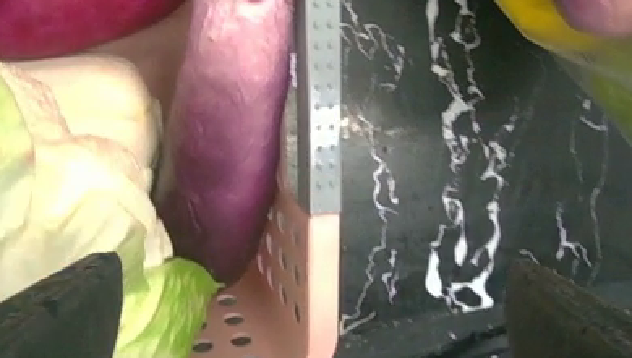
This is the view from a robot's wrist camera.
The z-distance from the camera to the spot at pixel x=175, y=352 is 8.4 in.
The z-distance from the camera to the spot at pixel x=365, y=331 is 13.8 in.
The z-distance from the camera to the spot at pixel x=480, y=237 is 13.9 in.
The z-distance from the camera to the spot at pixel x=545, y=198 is 14.1 in.
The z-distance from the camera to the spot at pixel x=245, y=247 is 10.1 in.
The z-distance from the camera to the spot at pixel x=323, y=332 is 9.6 in.
